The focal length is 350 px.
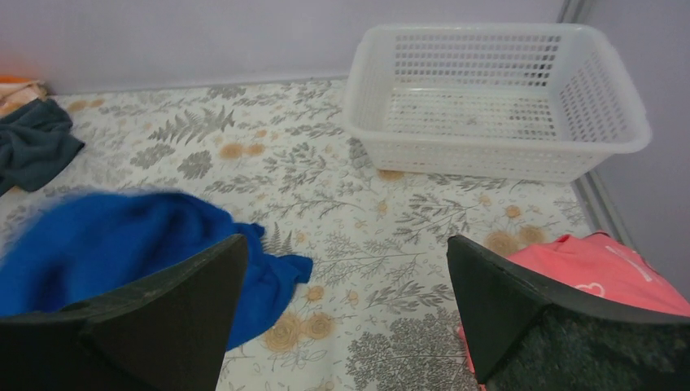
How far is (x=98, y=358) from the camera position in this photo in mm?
62

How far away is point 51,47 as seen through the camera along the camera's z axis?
667mm

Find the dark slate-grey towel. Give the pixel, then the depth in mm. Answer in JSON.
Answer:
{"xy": [32, 142], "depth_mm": 565}

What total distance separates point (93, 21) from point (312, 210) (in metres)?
0.542

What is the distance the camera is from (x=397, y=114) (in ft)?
1.920

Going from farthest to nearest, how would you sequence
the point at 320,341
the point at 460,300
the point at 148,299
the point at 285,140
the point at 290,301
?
the point at 285,140, the point at 290,301, the point at 320,341, the point at 460,300, the point at 148,299

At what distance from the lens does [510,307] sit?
0.092m

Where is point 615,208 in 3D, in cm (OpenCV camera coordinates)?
(35.9, 1.2, 46.8)

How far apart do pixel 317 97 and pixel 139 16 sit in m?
0.342

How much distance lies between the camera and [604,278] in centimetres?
30.8

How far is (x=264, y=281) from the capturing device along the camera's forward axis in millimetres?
402

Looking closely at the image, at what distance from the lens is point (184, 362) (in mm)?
94

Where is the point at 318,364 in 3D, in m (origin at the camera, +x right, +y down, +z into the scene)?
(-0.031, 0.173, 0.369)

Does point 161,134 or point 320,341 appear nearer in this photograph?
point 320,341

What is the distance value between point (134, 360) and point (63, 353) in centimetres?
1.9

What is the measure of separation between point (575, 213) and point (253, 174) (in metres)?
0.449

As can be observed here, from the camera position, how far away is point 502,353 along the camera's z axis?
0.316 ft

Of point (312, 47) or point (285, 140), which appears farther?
point (312, 47)
